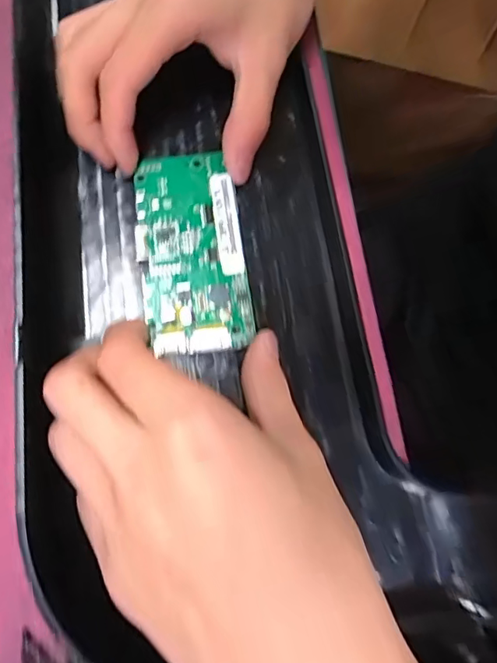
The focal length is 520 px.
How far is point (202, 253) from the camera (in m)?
0.24
